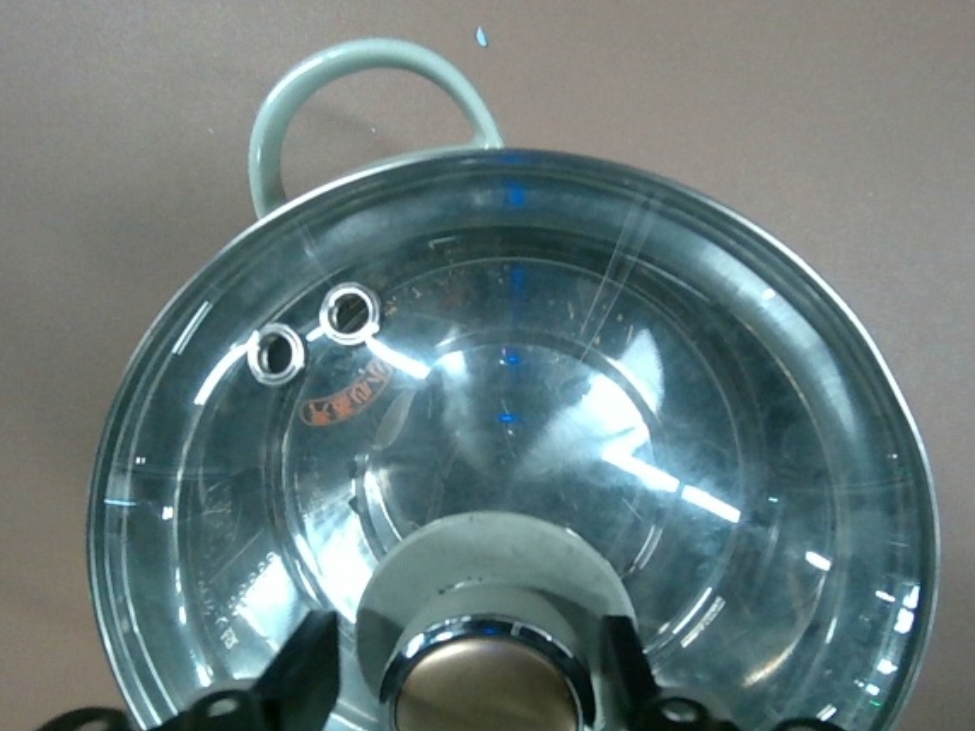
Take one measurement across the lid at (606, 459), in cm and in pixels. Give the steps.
Real size ~ 22.6 cm
Edges: (91, 550), (903, 407)
Size in pixels = sqrt((903 - 91)**2 + (550 - 407)**2) = 824 px
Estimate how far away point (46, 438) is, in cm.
32.4
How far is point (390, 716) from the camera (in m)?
0.138
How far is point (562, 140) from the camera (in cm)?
28.8
